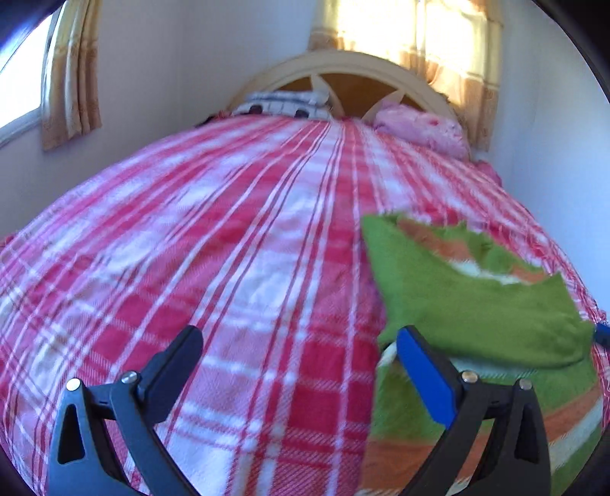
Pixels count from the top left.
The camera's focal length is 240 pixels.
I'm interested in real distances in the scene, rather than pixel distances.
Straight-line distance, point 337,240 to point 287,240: 5.7 centimetres.
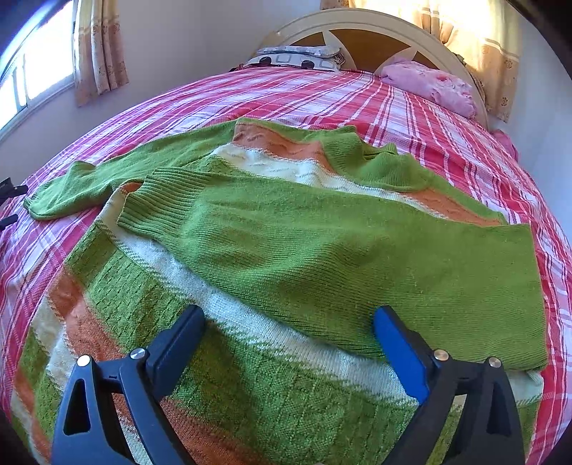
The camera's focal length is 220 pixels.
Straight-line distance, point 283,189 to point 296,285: 8.4 centimetres.
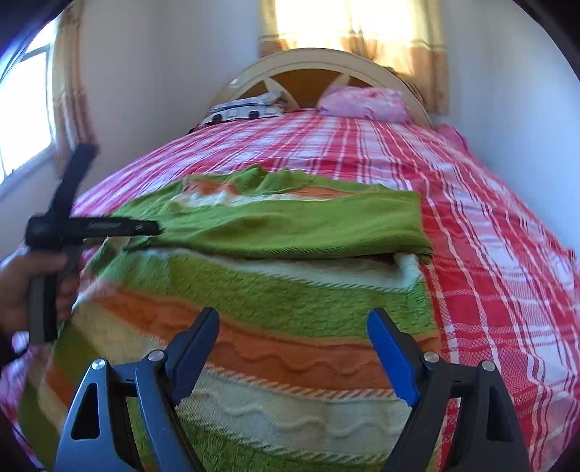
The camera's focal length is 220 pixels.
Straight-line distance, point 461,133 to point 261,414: 208.1 centimetres.
